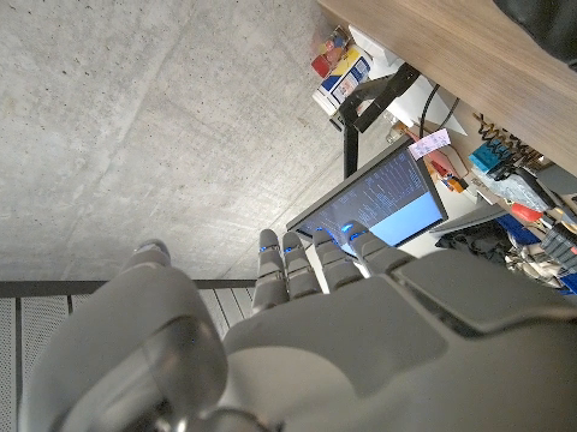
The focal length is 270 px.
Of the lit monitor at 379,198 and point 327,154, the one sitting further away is point 327,154.
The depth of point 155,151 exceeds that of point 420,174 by 0.259m.
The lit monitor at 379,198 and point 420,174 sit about 0.113m from each other.
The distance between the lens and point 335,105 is 1.056m.
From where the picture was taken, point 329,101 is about 1.043m away.
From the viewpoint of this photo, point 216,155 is 1.216m away.
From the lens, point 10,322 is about 0.955m away.
